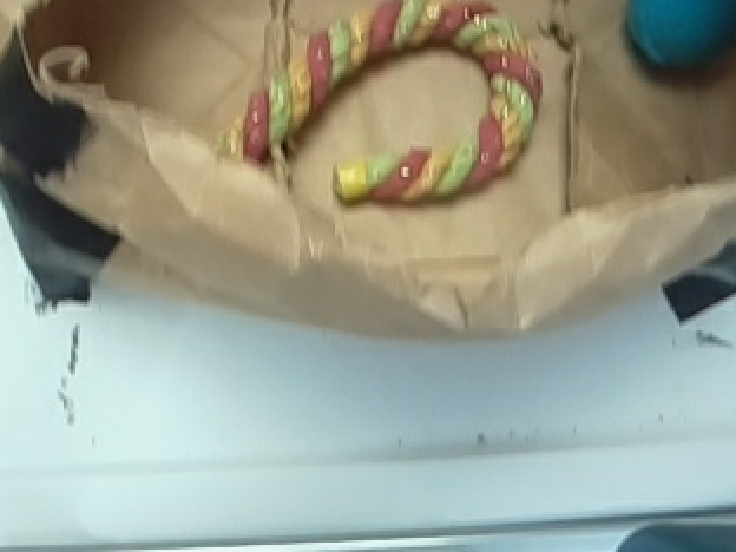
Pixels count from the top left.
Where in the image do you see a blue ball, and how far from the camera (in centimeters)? <690, 8>, 27.9 cm
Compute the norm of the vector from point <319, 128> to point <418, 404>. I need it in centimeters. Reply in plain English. The distance separating point <319, 128> and point <418, 404> is roughly 10.6 cm.
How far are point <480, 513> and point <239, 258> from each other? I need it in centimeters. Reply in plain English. The distance of point <480, 513> from point <239, 258> is about 16.0 cm.
